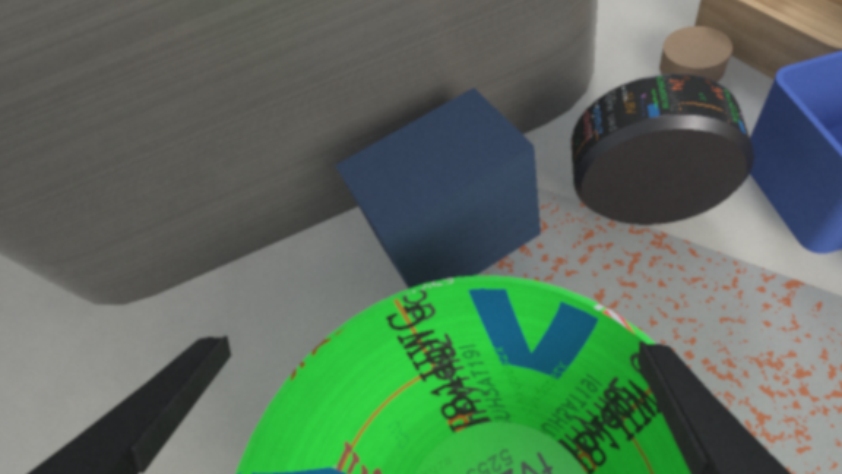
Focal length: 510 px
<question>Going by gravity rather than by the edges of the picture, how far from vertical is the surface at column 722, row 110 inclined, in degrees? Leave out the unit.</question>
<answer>56</answer>
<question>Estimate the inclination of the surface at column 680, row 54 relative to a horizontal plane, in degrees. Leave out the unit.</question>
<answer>1</answer>
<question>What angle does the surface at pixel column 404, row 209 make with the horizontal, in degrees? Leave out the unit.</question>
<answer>0</answer>
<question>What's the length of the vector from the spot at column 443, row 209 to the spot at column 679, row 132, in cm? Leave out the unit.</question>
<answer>11</answer>
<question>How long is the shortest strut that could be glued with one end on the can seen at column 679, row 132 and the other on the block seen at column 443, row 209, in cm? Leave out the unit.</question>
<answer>2</answer>
